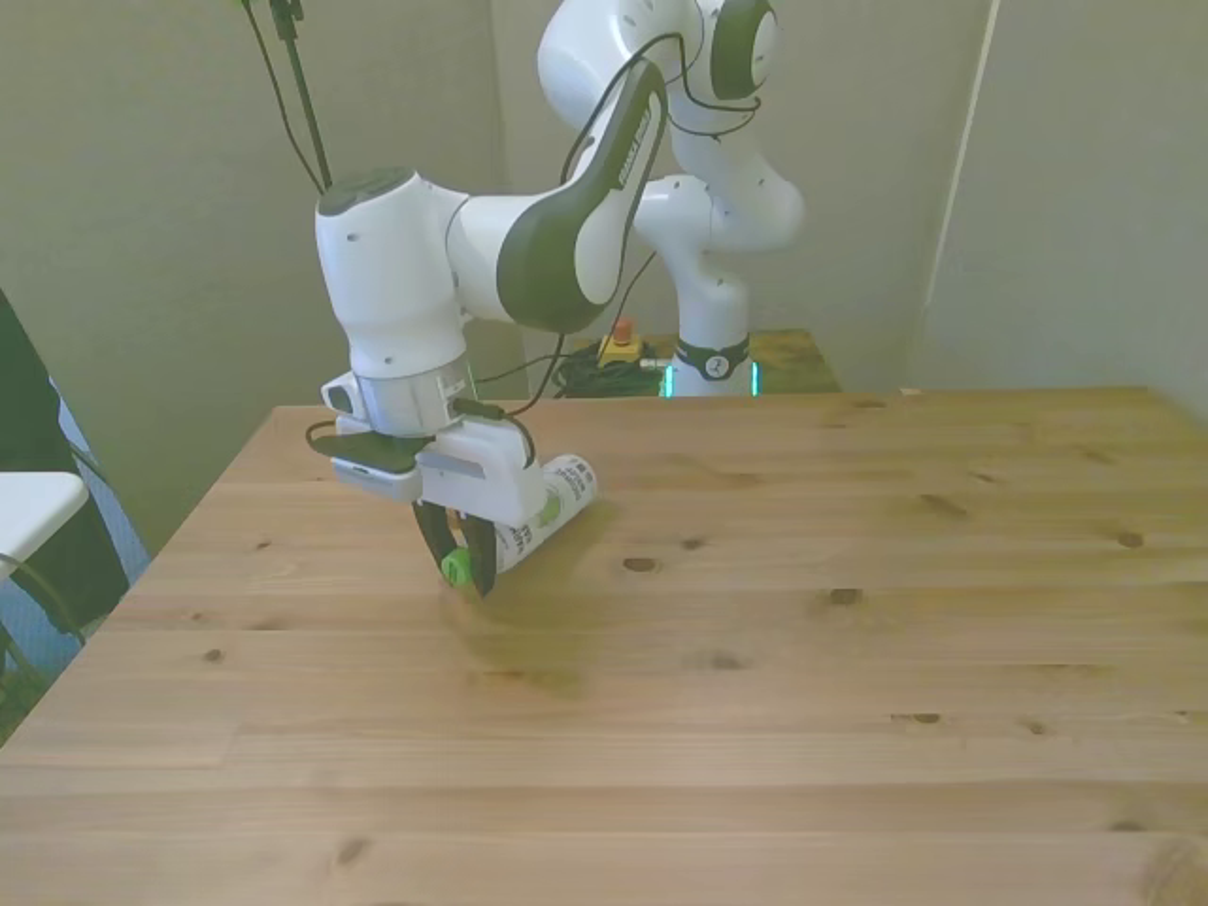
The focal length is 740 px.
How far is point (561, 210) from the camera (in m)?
0.506
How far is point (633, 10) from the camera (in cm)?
63.1
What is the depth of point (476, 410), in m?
0.540
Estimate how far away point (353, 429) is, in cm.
62.1
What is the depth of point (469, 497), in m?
0.573
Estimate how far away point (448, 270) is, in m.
0.528
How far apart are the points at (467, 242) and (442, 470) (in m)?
0.175
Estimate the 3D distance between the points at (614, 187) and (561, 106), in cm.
16.0
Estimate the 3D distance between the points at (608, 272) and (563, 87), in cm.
20.9
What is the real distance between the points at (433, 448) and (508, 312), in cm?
12.2
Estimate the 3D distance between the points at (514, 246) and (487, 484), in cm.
17.4
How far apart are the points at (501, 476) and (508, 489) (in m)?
0.011
